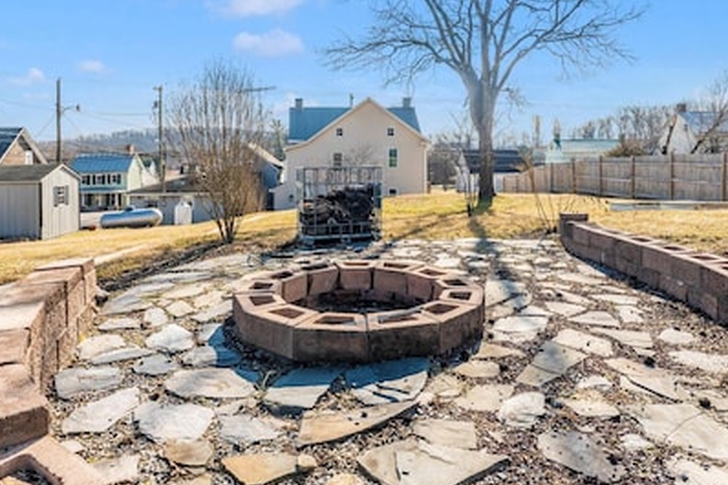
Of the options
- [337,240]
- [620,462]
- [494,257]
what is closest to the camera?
[620,462]

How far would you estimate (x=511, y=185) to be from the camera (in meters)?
36.4

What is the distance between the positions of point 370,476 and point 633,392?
1.40 metres

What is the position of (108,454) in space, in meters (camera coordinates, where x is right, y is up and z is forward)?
(-0.96, -0.80, 2.15)

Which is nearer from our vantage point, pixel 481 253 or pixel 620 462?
pixel 620 462

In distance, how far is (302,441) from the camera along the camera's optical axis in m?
2.25

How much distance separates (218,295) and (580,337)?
2768 millimetres

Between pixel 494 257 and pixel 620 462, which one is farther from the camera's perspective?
pixel 494 257

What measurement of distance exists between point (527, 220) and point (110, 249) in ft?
22.5

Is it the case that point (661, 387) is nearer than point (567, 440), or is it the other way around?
point (567, 440)

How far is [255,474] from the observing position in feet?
6.54

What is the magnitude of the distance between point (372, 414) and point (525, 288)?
2718 mm

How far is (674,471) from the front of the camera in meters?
1.93

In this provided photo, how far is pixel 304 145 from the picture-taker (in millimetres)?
30729

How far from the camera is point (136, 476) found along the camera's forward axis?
78.2 inches

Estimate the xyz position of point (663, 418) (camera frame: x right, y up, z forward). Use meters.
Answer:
(1.25, -0.73, 2.36)

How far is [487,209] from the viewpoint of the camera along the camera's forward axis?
12.1m

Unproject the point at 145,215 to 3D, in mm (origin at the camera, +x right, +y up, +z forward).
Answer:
(-9905, 1210, 26389)

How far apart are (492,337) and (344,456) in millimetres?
1654

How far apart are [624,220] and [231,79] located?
22.0 feet

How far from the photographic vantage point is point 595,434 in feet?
7.29

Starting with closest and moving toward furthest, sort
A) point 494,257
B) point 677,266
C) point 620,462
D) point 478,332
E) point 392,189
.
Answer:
point 620,462 < point 478,332 < point 677,266 < point 494,257 < point 392,189

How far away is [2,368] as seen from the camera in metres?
2.28
